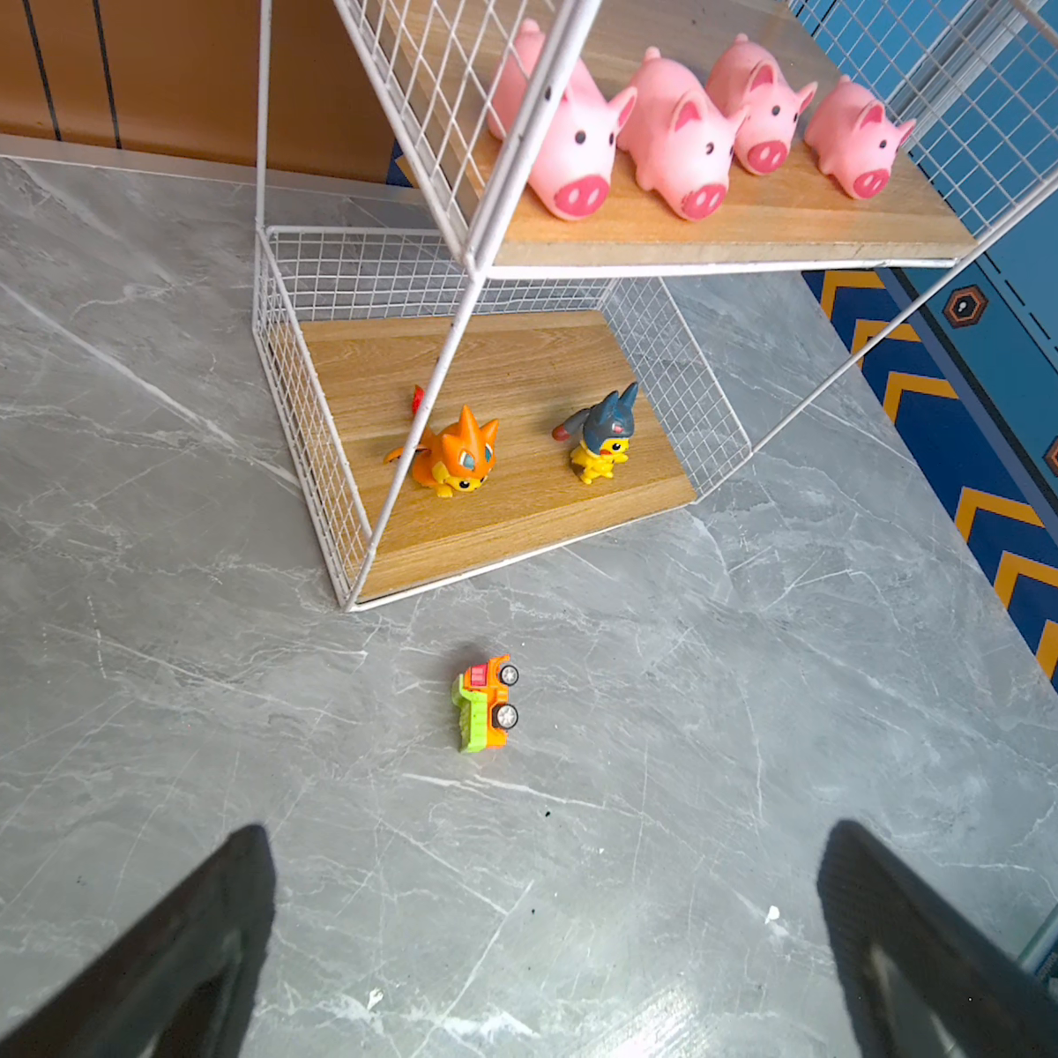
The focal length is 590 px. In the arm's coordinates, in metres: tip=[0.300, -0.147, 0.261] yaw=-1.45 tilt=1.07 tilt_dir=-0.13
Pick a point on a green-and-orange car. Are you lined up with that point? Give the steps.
Green-and-orange car: pixel (487, 703)
Spot straight below the gripper: (333, 893)
Gap right in the image: about 0.064 m
Gap up in the image: about 0.086 m
Image right, in the arm's axes = (cos(yaw), sin(yaw)) = (cos(-1.45), sin(-1.45)) = (0.121, -0.993)
Image up, in the arm's axes = (-sin(yaw), cos(yaw)) = (0.993, 0.121)
Move = gap right * image right + gap up * image up = 0.064 * (0.121, -0.993) + 0.086 * (0.993, 0.121) = (0.093, -0.053) m
Goal = tip + move = (0.300, -0.147) + (0.093, -0.053) = (0.393, -0.200) m
Length of the move = sqrt(0.093^2 + (-0.053)^2) = 0.107 m
Lined up (within 0.02 m)? 0.107 >= 0.02, so no
